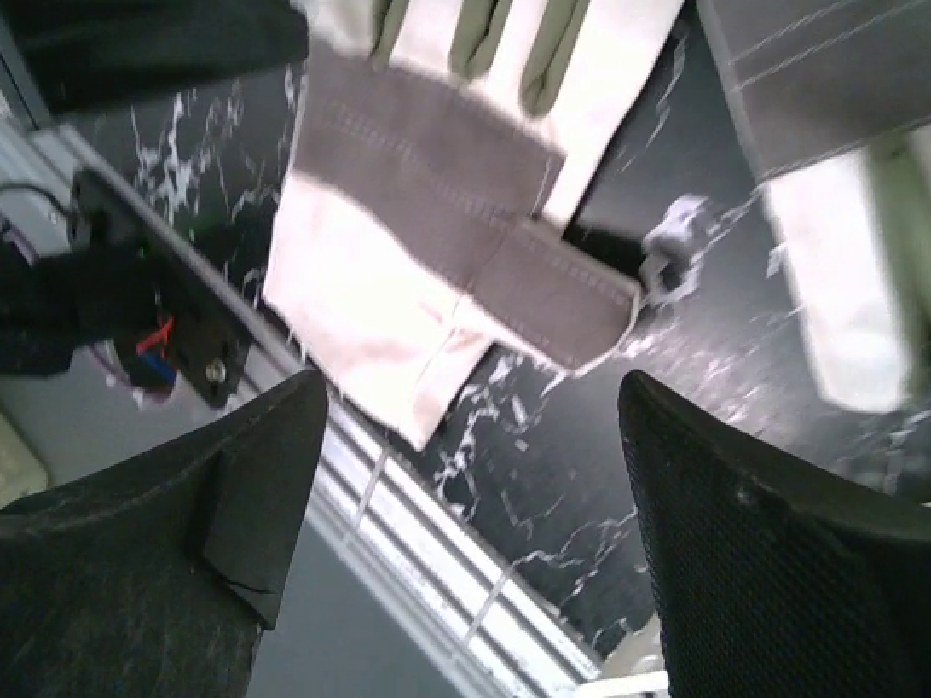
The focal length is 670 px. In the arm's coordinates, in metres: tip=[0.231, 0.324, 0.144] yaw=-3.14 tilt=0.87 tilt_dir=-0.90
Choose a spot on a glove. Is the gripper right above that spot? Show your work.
Glove: pixel (488, 36)
Going straight down, the gripper lands at: (675, 289)
Offset right in the picture ≈ -0.073 m
Offset up in the picture ≈ 0.092 m
Picture right, in the arm's axes = (cos(yaw), sin(yaw)) = (cos(-3.14), sin(-3.14)) = (-1.000, -0.002)
Picture up, in the arm's axes = (-sin(yaw), cos(yaw)) = (0.002, -1.000)
Move = offset right · picture right + offset up · picture up = -0.073 · (-1.000, -0.002) + 0.092 · (0.002, -1.000) = (0.073, -0.092) m
Goal = tip + move = (0.231, 0.324) + (0.073, -0.092) = (0.304, 0.232) m
Distance to move = √(0.073² + (-0.092)²) = 0.117 m
Lined up (within 0.02 m)? 0.117 ≥ 0.02, so no
